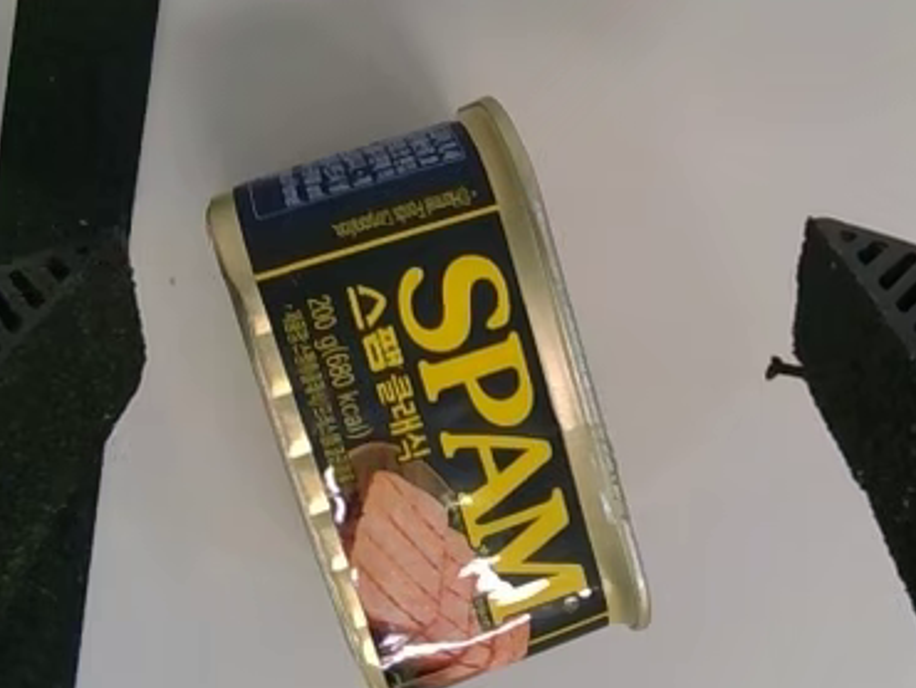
**What gripper opening do I need for the can in meters? Digits only.**
0.041

**real length of the can in meters? Digits only.**
0.074

**Estimate the distance from the camera to the can. (in meters) Digits only.**
0.126

